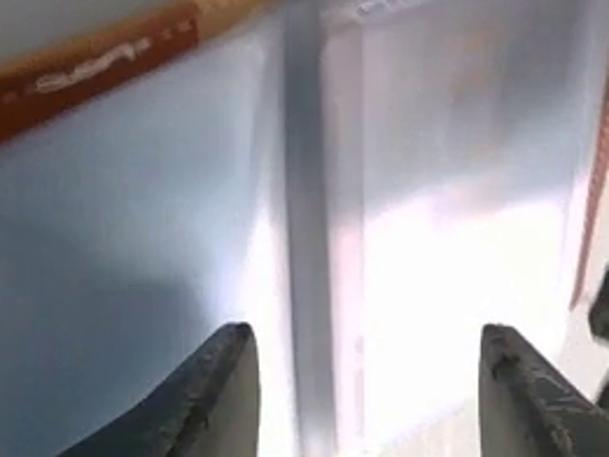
### Of the two, the spot at (x=409, y=315) and the spot at (x=108, y=390), which one is farther back?
(a) the spot at (x=409, y=315)
(b) the spot at (x=108, y=390)
a

### Find the distance between the spot at (x=82, y=229) and the spot at (x=206, y=117).
(a) 1.2 centimetres
(b) 0.6 centimetres
(c) 2.2 centimetres
(d) 0.3 centimetres
c

### What's the camera's distance to the spot at (x=82, y=229)?
(a) 5.0 centimetres
(b) 13.3 centimetres
(c) 8.1 centimetres
(d) 3.1 centimetres
b

### 8 centimetres: is the spot at (x=59, y=334) farther than that from the camera?
(a) Yes
(b) No
a

### What depth would a depth sensor at the camera report for the spot at (x=206, y=117)?
(a) 13.9 centimetres
(b) 6.4 centimetres
(c) 20.5 centimetres
(d) 9.4 centimetres
a

### Estimate the true distance between the spot at (x=115, y=271) and the spot at (x=108, y=390).
(a) 1.9 centimetres
(b) 3.3 centimetres
a

